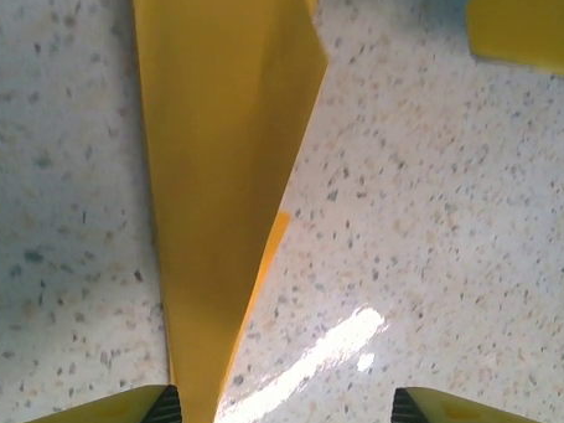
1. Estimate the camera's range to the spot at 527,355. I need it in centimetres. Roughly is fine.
21
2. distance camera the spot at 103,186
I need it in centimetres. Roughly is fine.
14
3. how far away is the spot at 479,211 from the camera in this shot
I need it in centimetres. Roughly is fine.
20
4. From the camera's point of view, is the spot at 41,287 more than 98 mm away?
yes
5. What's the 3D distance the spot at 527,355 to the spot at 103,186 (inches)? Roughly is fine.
8
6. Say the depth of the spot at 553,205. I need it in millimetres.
220
